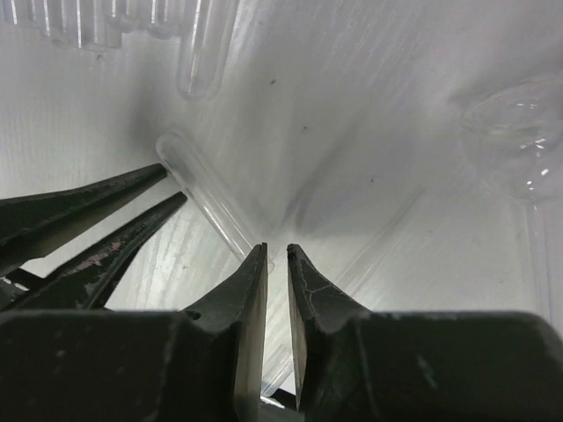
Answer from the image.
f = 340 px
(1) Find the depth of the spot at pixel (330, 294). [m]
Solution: 0.090
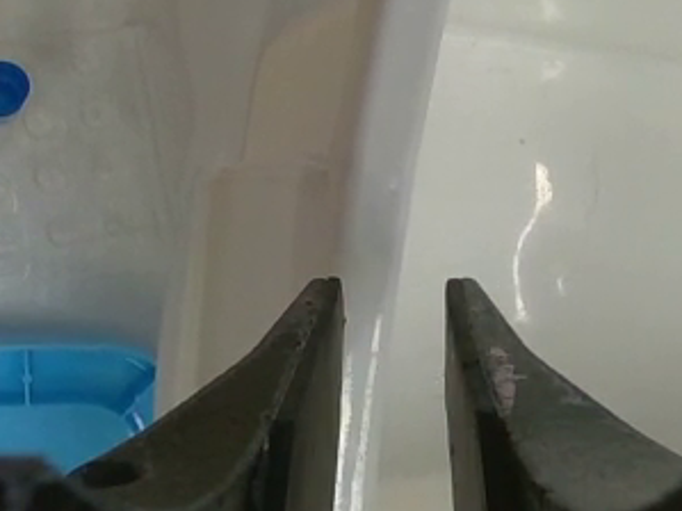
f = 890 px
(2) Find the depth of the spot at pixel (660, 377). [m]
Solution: 0.417
